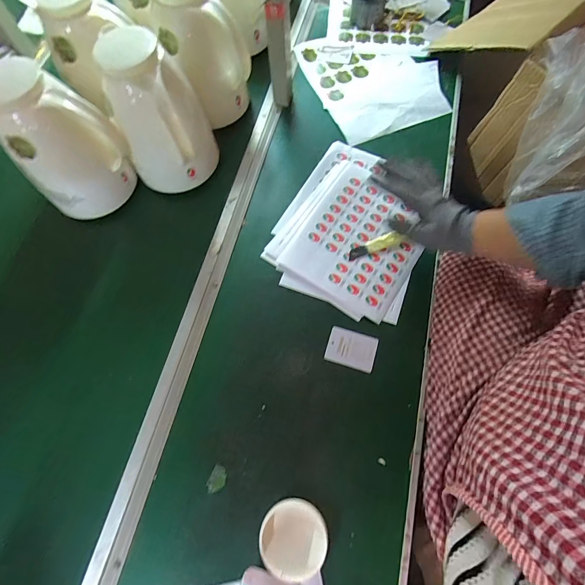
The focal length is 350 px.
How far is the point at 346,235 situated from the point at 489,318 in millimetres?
244

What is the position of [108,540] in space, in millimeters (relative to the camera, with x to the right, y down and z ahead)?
(-231, 310, 439)

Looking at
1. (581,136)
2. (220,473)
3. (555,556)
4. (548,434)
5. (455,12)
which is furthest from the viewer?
(455,12)

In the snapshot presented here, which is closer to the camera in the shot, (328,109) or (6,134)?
(6,134)

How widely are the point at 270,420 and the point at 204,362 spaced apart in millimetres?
122

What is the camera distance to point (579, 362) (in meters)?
0.271

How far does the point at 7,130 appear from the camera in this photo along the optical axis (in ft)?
1.528

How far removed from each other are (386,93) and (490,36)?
0.213 meters

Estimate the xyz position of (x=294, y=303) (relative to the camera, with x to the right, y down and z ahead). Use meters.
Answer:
(0.003, 0.017, 0.547)

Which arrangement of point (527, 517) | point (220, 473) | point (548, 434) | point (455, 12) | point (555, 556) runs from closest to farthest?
point (555, 556), point (527, 517), point (548, 434), point (220, 473), point (455, 12)

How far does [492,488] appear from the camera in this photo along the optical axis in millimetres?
227

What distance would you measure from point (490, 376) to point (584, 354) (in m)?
0.151

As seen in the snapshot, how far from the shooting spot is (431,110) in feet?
2.293

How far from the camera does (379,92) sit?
0.706 metres

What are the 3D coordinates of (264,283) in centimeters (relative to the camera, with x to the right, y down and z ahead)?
(-4.5, -1.4, 56.2)

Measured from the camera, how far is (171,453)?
460 mm

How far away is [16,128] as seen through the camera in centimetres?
46.5

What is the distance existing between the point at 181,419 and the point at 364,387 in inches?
10.09

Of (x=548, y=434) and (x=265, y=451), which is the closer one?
(x=548, y=434)

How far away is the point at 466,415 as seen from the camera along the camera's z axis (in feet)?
1.369

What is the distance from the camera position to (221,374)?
1.628ft

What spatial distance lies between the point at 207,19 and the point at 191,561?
744 mm

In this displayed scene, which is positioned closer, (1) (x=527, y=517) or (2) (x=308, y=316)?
(1) (x=527, y=517)
